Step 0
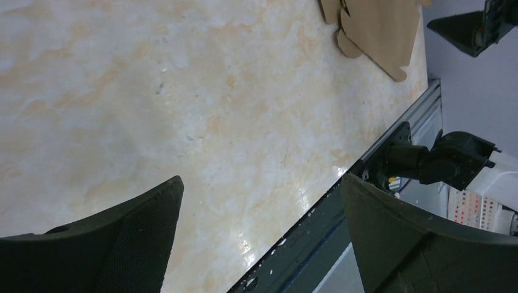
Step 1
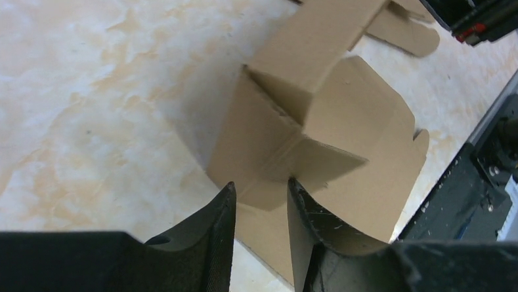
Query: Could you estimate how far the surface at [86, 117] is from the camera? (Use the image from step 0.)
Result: 19.4 cm
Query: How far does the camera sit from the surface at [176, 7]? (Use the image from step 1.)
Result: 24.0 cm
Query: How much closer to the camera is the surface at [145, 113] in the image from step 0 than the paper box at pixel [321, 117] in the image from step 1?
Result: 6.2 cm
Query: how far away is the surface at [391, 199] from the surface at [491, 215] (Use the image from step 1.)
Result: 18.2 cm
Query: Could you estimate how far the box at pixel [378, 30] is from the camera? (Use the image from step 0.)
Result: 44.0 cm
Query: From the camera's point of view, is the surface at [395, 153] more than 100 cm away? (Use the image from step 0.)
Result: nope
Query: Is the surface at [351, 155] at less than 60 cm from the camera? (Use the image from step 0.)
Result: yep
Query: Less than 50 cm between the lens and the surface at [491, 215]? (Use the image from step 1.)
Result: yep
